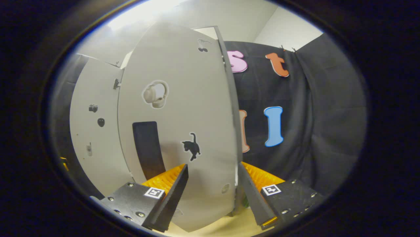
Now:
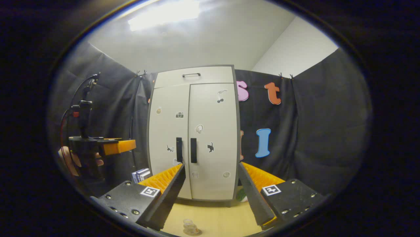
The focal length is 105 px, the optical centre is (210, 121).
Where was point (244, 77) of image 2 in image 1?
[238, 47]
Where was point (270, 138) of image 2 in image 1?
[282, 119]
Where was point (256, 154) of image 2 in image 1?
[266, 143]
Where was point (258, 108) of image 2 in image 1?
[261, 80]
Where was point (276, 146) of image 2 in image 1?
[290, 130]
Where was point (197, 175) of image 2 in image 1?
hidden
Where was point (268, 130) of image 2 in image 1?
[279, 108]
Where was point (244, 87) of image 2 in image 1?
[240, 57]
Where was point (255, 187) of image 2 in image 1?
on the gripper
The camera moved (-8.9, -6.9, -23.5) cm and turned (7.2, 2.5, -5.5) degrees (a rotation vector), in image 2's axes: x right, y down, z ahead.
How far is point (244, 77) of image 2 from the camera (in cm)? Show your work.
Match in image 1: (238, 47)
Lens distortion: too large to triangulate
Depth ≈ 97.4 cm
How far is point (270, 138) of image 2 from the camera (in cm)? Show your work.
Match in image 1: (282, 119)
Lens distortion: too large to triangulate
Depth ≈ 86.3 cm
